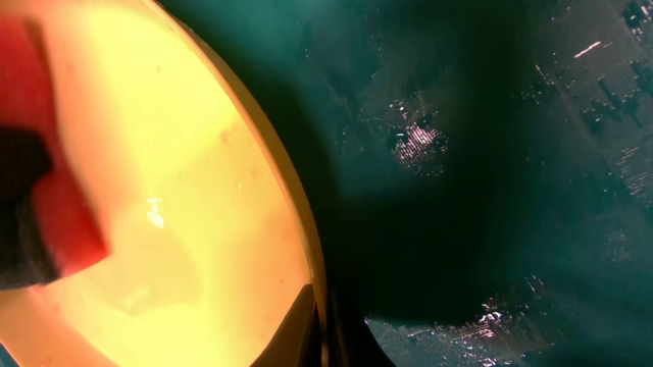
What's the additional depth of the spot at pixel [177, 310] compared with the spot at pixel [556, 152]?
The spot at pixel [177, 310] is 5.2 cm farther back.
What's the additional depth of the spot at pixel [62, 300] compared with the tray floor seen at [531, 153]?
The spot at pixel [62, 300] is 6.9 cm farther back.
What's the additional depth of the spot at pixel [39, 245] compared with the spot at pixel [152, 50]?
The spot at pixel [39, 245] is 2.6 cm farther back.
Report the depth value at the spot at pixel [548, 246].
It's about 7.3 cm away.
Depth reading at the spot at pixel [200, 306]?
About 11.4 cm from the camera.
Measure the tray floor seen at [531, 153] to the spot at pixel [62, 300], straight line.
17.7 cm
